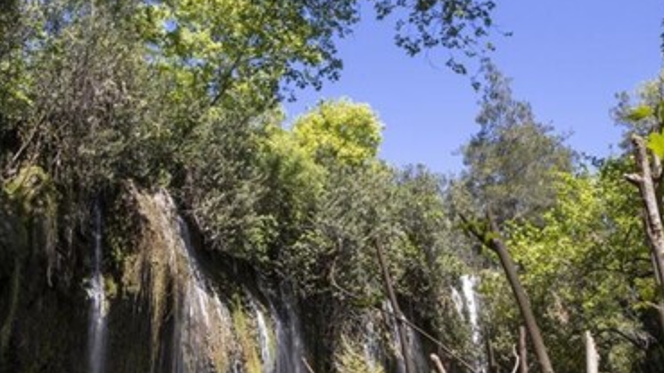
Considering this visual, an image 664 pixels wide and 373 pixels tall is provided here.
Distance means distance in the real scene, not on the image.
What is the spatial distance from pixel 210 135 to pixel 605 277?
9.29 meters

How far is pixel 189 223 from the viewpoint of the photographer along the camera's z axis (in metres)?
20.0

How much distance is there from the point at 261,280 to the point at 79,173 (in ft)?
22.4

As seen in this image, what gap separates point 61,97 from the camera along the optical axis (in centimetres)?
1648

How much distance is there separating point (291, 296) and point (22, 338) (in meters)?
8.68

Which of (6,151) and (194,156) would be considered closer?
(6,151)

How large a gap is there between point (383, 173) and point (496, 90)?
29.2 metres

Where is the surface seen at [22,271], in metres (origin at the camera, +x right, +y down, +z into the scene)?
(-5.69, 1.57, 14.90)

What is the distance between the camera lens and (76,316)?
647 inches

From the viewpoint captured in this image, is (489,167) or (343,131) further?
(489,167)

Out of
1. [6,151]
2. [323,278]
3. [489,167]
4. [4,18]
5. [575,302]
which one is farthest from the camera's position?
[489,167]

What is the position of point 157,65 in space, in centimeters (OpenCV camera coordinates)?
(-454, -315, 2166)

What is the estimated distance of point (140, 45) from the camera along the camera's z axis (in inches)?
759

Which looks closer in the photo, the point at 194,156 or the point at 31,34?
the point at 31,34

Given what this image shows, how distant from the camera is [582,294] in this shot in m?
18.7

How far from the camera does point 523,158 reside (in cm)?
5207

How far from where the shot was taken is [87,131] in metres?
16.7

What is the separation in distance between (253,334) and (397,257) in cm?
630

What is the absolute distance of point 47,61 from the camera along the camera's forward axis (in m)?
16.4

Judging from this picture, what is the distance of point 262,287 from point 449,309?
6978 mm

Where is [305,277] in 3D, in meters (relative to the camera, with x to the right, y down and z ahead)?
(-0.73, 2.41, 22.62)

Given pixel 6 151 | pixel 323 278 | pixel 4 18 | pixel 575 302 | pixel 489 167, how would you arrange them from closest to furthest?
pixel 4 18, pixel 6 151, pixel 575 302, pixel 323 278, pixel 489 167

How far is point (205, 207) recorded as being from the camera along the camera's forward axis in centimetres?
1979
